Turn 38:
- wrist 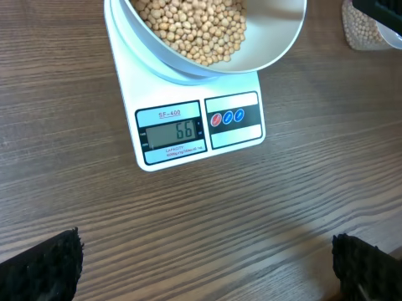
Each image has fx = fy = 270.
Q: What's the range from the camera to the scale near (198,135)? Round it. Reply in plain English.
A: About 0.29 metres from the camera.
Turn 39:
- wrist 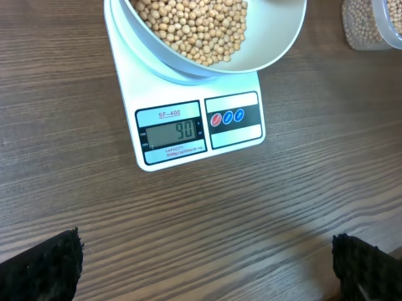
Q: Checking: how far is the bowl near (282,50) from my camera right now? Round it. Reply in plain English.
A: Depth: 0.23 metres.
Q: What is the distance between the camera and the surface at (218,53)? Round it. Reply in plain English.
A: Looks like 0.26 metres.
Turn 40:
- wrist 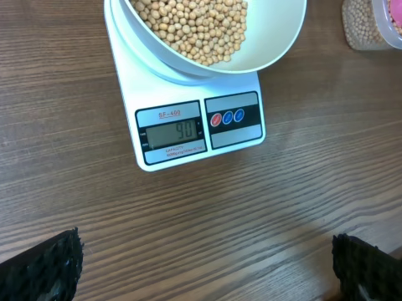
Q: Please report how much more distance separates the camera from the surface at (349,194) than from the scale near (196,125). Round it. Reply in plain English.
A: The surface at (349,194) is 0.10 metres farther back.
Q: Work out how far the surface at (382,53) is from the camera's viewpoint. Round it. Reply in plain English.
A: Its depth is about 0.42 metres.
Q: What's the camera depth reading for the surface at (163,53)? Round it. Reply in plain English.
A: Close to 0.21 metres.
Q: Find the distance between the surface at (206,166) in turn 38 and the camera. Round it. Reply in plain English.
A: The surface at (206,166) in turn 38 sits about 0.31 metres away.
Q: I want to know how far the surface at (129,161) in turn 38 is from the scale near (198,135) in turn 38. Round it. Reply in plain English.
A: My estimate is 0.07 metres.
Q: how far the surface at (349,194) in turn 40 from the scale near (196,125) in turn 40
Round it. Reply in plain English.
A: roughly 0.26 metres
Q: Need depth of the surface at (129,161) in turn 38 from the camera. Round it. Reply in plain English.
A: It's 0.28 metres away.
